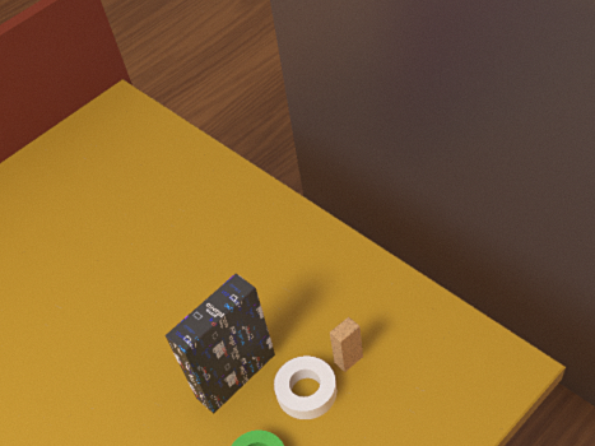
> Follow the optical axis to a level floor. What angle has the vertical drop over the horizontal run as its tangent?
49 degrees
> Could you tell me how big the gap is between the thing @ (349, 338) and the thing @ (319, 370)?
12 mm
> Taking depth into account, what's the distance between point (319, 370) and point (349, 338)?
51 mm
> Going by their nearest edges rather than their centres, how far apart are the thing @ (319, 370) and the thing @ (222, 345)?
25 mm
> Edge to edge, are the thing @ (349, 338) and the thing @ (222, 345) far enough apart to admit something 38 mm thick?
yep
